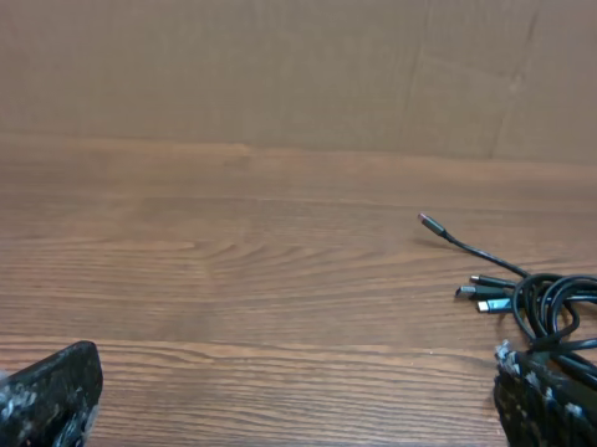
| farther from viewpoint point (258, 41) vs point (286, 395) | point (258, 41) |
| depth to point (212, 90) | 55.9 cm |
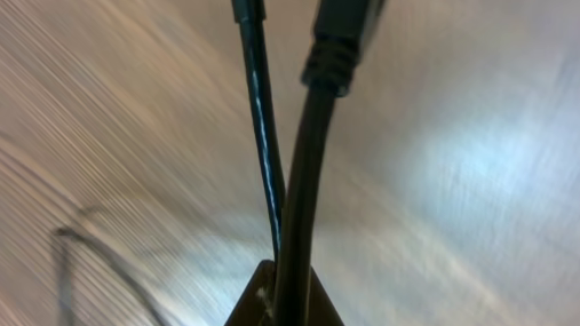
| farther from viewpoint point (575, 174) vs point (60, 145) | point (60, 145) |
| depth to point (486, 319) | 23.0 cm |
